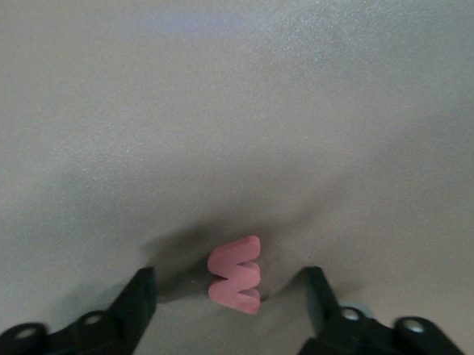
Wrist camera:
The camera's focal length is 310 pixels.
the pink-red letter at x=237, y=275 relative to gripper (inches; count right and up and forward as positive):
+0.2, +0.4, -0.8
